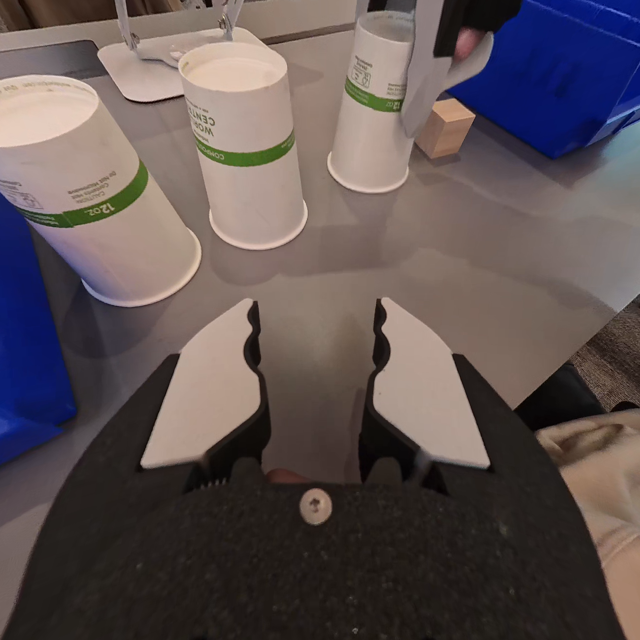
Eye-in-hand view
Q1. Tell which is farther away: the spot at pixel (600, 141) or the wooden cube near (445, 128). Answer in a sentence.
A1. Of the pair the spot at pixel (600, 141) and the wooden cube near (445, 128), the one farther out is the spot at pixel (600, 141).

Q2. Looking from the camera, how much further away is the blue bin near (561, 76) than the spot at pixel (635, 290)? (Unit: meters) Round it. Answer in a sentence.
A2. The depth gap between the spot at pixel (635, 290) and the farther blue bin near (561, 76) is 0.04 meters.

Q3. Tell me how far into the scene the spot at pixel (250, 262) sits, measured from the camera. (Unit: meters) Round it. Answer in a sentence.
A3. The camera sees the spot at pixel (250, 262) at a depth of 0.23 meters.

